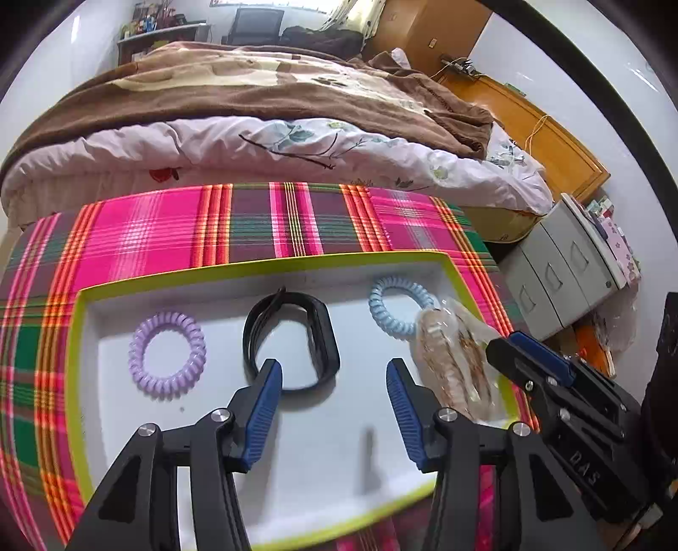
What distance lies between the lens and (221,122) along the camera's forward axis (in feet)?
1.229

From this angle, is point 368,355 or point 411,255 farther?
point 411,255

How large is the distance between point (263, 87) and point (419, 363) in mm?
732

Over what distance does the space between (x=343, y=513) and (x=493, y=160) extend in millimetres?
1143

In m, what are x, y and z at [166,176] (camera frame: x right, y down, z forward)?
(-0.332, -0.235, 0.390)

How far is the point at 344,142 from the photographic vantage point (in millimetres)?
449

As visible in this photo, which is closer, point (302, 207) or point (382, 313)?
point (382, 313)

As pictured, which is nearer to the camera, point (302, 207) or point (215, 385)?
point (215, 385)

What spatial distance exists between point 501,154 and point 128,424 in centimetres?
127.6

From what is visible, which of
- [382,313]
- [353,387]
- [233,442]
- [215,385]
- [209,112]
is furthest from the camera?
[209,112]

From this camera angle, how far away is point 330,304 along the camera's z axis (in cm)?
18.5

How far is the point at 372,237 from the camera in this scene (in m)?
0.239

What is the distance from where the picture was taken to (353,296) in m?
0.193

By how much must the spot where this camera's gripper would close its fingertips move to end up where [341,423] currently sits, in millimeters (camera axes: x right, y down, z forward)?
(4, 42, 15)

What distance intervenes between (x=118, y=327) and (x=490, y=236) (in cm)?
100.5

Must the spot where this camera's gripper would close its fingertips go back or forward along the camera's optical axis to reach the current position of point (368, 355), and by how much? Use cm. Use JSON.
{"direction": "forward", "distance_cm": 4.3}

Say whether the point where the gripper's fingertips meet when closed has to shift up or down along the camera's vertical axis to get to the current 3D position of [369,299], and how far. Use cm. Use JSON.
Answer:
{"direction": "up", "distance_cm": 3.2}

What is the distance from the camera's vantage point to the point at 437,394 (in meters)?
0.168

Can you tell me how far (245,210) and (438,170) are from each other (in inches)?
21.53

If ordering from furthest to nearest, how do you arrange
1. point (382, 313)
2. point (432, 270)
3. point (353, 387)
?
point (432, 270), point (382, 313), point (353, 387)

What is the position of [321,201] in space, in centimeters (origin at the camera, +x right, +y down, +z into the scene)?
(-1.4, -9.4, 24.5)

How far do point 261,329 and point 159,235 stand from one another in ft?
0.412

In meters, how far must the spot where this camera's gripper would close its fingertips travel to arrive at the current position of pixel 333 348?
0.021

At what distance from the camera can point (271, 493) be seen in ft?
0.366

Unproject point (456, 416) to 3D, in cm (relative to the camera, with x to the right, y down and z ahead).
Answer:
(4.0, 4.0, 7.3)

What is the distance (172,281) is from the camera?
0.436 ft

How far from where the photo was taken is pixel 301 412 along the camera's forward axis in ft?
0.466
